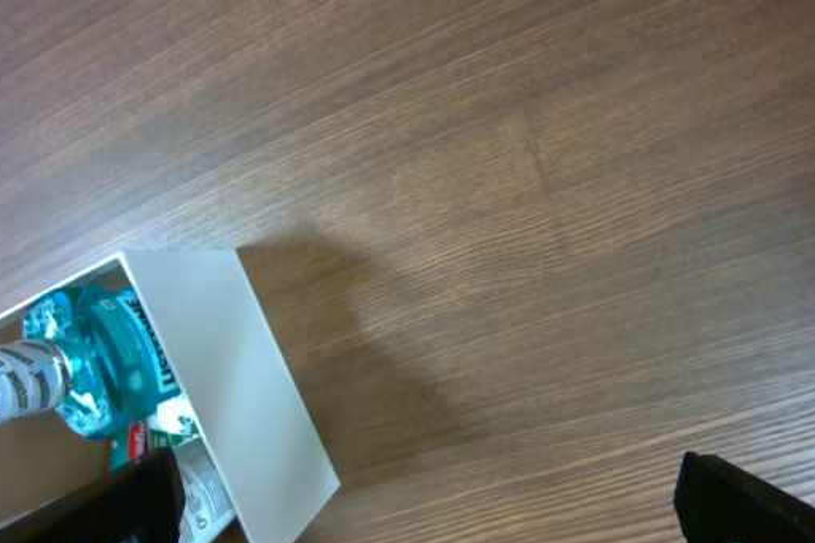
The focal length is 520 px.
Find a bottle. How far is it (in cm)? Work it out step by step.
Location: (85, 367)
Edges: (22, 321), (77, 432)
Size in pixels = sqrt((77 - 22)**2 + (432 - 321)**2) = 124 px
Real size ~ 5.8 cm
Depth = focal length * real size / size in pixels = 520 * 5.8 / 124 = 24.3 cm
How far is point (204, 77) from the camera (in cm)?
36.2
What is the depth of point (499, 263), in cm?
33.4
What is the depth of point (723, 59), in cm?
30.1
